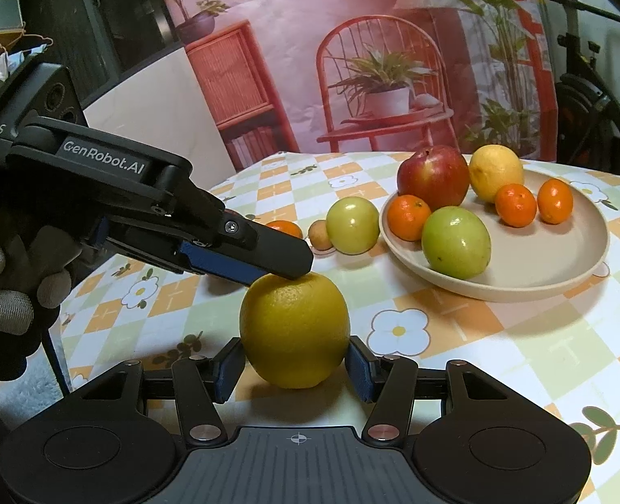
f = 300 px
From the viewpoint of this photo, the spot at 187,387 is 0.07 metres away.
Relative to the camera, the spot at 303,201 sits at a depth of 0.39 metres.
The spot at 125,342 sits 0.24 metres from the camera.
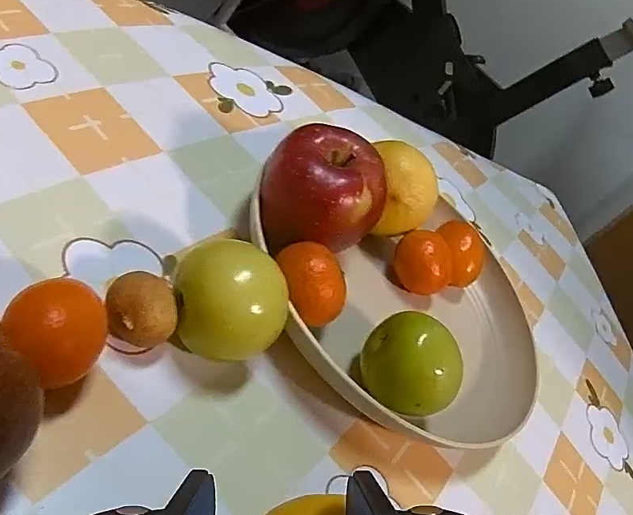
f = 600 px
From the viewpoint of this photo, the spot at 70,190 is 0.25 metres away.
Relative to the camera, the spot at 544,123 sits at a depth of 1.38 metres.
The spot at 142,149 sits 0.29 metres from the camera.
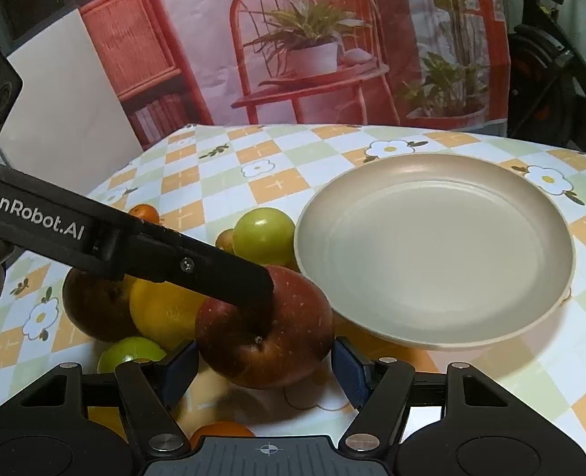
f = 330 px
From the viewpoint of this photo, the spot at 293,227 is 0.23 metres away.
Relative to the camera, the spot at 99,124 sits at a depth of 1.01 metres.
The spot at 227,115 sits 0.84 metres from the camera.
